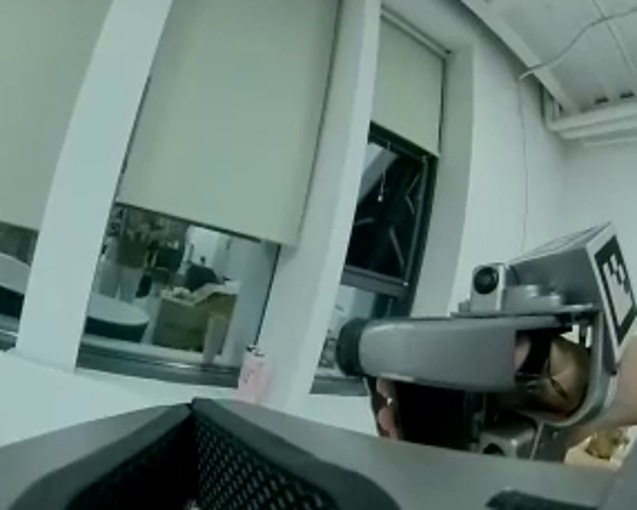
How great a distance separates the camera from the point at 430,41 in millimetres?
1908

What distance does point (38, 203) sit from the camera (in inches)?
33.25

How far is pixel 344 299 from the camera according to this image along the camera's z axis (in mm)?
1928

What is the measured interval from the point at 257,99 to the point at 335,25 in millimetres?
638

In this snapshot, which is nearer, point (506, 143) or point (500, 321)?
point (500, 321)

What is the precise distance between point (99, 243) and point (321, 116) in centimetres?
109.7

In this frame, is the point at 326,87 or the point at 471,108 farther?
the point at 471,108

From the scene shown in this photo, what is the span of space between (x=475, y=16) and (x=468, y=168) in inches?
39.06

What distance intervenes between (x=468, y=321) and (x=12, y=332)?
162.8cm

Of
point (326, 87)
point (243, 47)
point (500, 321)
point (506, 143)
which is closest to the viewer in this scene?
point (500, 321)

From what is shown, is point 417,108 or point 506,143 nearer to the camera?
point 417,108

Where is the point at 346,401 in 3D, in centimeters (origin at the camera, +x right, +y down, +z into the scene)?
(17.3, 76.9, 177.7)

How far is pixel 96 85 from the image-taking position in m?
0.819

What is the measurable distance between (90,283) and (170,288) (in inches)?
20.24

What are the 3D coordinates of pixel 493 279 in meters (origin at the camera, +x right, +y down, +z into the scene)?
(0.109, 0.016, 0.215)

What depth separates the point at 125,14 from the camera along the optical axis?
84.2 cm

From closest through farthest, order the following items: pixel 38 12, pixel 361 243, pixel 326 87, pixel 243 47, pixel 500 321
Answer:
pixel 500 321
pixel 38 12
pixel 243 47
pixel 326 87
pixel 361 243

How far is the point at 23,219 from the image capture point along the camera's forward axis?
0.818 metres

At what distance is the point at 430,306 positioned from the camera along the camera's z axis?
74.66 inches

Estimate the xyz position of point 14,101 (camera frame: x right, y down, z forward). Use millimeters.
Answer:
(-985, -533, 748)

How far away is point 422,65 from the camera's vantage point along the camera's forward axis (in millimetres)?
1898

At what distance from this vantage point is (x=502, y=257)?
82.92 inches

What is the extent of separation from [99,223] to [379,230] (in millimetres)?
1462
